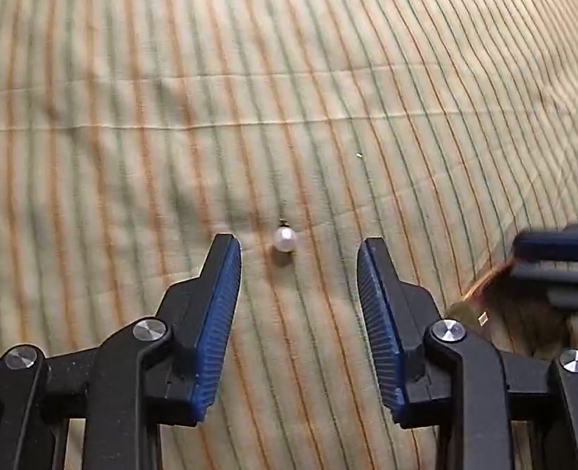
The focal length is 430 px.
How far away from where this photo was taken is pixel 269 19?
175mm

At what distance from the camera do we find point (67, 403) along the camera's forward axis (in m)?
0.07

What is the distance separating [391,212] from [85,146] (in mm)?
120

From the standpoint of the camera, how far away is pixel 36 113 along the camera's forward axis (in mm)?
144

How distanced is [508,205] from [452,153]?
0.04 m

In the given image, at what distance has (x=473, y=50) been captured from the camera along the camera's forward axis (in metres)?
0.20

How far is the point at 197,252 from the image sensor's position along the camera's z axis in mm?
150

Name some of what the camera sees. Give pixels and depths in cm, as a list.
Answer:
- red-strapped watch [486,289]: 16.7 cm
- bed [83,47]: 15.2 cm

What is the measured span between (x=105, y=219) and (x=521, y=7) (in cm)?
25.8

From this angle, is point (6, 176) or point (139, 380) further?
point (6, 176)

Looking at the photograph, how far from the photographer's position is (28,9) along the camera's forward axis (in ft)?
0.49

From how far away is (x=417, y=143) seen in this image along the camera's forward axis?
6.93 inches

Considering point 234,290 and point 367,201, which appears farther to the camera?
point 367,201

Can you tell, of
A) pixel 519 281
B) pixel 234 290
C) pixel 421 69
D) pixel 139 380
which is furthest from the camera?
pixel 421 69

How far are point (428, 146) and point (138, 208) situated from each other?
120 millimetres

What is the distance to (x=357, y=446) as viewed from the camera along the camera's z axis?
148 mm

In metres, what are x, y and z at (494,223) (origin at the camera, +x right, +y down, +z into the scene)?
(0.090, -0.002, 0.176)

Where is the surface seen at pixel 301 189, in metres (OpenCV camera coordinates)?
(0.005, -0.017, 0.162)
